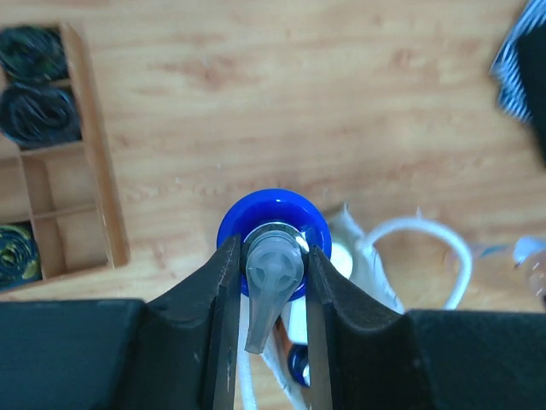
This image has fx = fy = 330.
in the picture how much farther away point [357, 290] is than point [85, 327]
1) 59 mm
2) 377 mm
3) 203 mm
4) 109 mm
1)
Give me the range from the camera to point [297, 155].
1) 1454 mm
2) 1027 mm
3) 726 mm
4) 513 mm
4)
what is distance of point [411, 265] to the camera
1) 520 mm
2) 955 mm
1)
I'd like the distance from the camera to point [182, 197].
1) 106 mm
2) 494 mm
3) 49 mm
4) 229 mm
2)
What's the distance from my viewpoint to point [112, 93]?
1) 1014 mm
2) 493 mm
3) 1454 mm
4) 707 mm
2)
